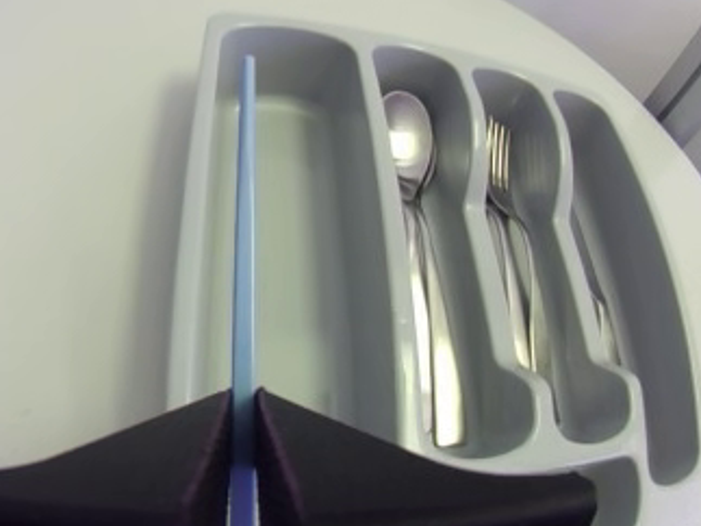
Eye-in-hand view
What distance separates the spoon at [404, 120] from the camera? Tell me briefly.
Looking through the camera, the spoon at [404, 120] is about 28.8 centimetres away.
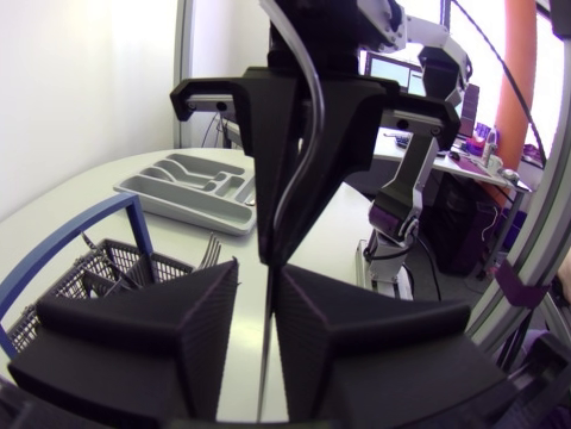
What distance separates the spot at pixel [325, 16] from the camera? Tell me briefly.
Looking through the camera, the spot at pixel [325, 16] is about 10.7 centimetres away.
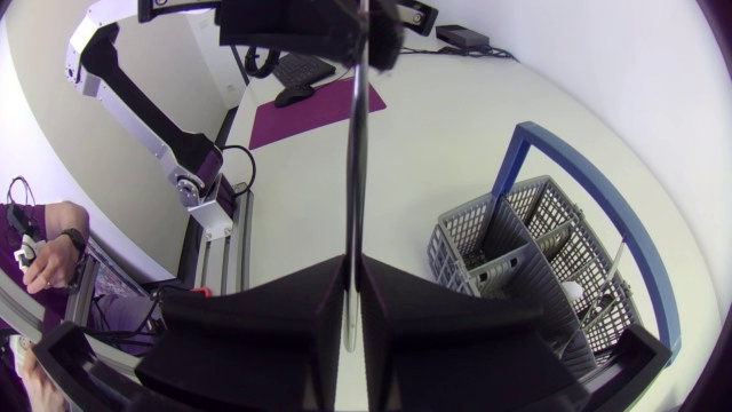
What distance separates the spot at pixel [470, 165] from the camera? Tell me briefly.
Looking through the camera, the spot at pixel [470, 165] is about 42.7 centimetres away.
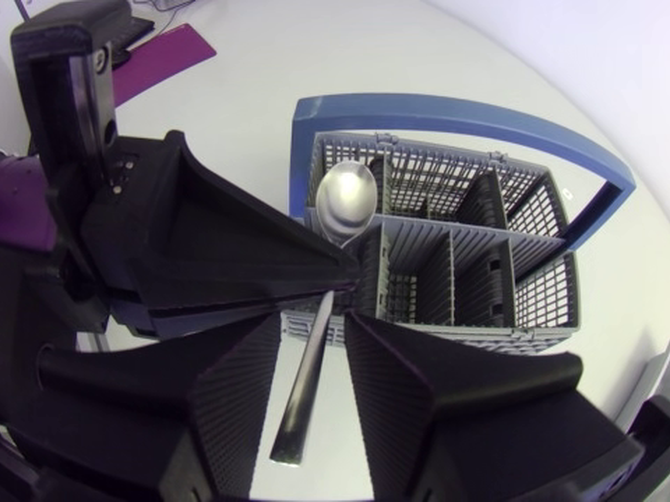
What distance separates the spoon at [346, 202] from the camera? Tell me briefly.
Looking through the camera, the spoon at [346, 202] is about 13.5 centimetres away.
